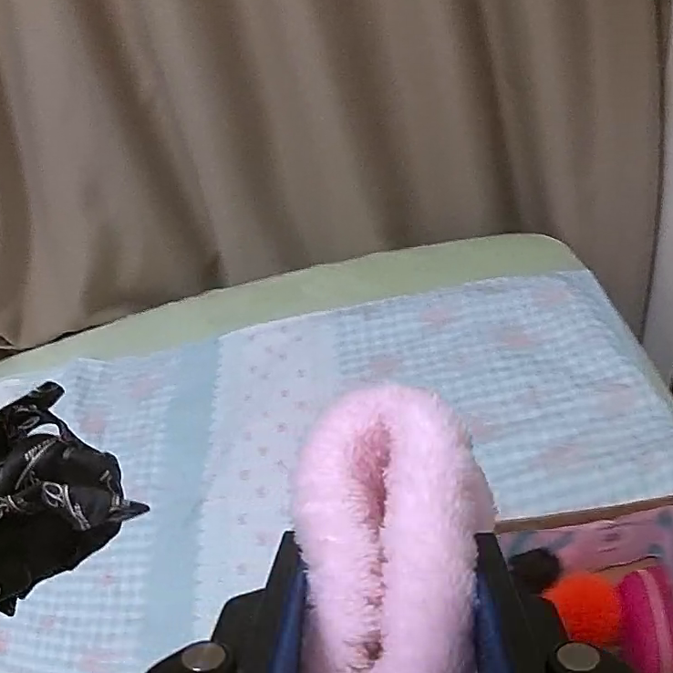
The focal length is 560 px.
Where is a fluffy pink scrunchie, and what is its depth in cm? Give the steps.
Position in the image: (366, 528)
Opposite edges: (307, 575), (474, 569)
Size in the image = √((474 − 307)² + (575 − 569)²) = 167 px
Real size ≈ 3.4 cm
Distance from the camera = focal length × real size / size in the image = 560 × 3.4 / 167 = 11.4 cm
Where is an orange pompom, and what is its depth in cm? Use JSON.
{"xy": [589, 606], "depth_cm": 40.5}
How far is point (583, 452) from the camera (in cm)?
56.6
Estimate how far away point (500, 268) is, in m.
0.824
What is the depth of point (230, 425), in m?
0.693
